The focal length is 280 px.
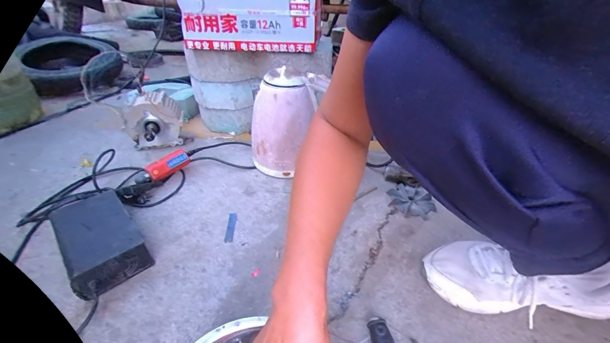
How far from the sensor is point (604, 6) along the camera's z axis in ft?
0.376

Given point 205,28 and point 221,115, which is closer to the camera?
point 205,28

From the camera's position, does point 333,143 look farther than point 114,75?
No

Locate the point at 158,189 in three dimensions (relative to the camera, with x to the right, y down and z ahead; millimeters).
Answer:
(-304, 38, 590)

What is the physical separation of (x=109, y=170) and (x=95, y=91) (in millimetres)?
511

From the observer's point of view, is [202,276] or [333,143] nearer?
[333,143]

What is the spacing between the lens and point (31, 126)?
753 millimetres

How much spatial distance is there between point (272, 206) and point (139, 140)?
39.7 cm

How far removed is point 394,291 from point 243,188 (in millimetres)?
361

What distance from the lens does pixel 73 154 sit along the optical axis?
26.90 inches

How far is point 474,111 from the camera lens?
0.157m

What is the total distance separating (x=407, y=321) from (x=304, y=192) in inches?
9.57

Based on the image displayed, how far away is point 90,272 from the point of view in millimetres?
381

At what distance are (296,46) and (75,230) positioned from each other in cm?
55.3

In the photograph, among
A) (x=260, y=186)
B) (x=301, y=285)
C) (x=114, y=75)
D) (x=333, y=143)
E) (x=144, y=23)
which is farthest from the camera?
(x=144, y=23)

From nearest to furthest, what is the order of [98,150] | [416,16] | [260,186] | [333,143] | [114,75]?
[416,16] < [333,143] < [260,186] < [98,150] < [114,75]

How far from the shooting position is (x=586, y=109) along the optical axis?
13.0cm

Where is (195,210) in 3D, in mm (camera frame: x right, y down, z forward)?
(-214, 77, 554)

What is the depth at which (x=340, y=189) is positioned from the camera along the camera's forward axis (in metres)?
0.317

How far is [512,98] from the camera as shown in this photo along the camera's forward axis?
0.480 feet

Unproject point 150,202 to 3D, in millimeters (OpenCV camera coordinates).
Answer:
(-306, 61, 562)

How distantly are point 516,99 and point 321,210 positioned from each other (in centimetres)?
19.4

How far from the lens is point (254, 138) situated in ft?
2.034
